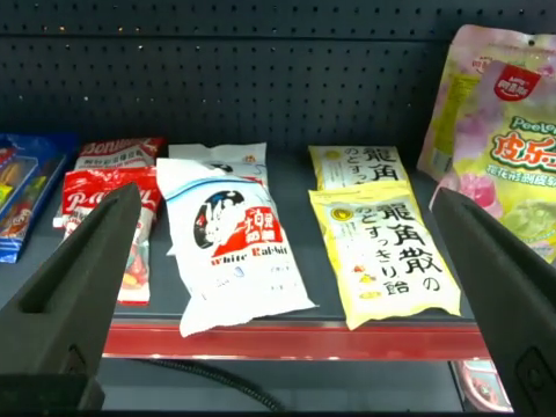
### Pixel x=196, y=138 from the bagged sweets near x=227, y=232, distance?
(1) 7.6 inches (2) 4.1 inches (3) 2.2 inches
(1) 7.6 inches

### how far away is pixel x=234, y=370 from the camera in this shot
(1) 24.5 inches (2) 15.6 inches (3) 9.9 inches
(1) 24.5 inches

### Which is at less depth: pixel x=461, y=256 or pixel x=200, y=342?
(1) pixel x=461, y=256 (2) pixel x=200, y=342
(1) pixel x=461, y=256

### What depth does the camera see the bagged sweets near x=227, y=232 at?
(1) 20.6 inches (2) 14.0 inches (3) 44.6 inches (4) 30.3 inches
(2) 14.0 inches

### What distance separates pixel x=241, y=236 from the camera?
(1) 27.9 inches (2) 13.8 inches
(2) 13.8 inches

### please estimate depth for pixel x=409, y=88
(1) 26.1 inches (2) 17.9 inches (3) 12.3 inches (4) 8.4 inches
(2) 17.9 inches

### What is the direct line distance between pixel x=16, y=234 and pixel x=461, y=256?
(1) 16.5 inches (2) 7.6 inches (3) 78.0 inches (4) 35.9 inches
(1) 16.5 inches

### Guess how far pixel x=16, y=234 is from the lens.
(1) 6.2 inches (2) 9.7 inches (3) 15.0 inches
(3) 15.0 inches

